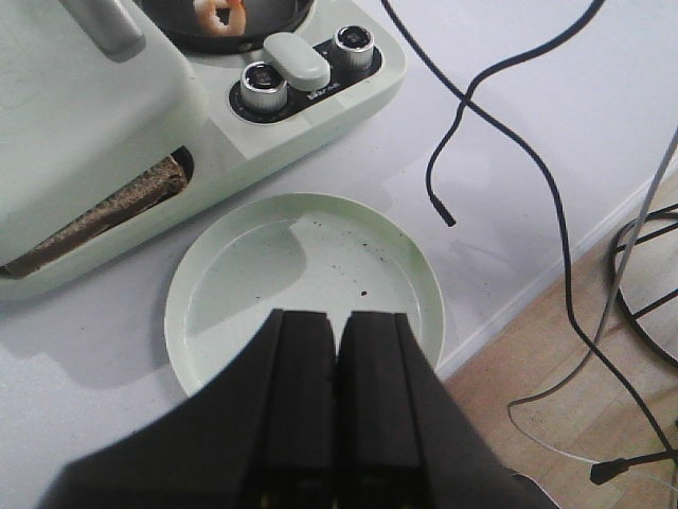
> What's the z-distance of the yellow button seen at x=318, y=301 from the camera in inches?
can't see any yellow button
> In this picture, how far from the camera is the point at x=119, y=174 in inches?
11.4
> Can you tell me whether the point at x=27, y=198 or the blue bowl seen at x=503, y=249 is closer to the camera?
not found
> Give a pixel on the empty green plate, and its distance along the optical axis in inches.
x=307, y=292, 14.6 inches
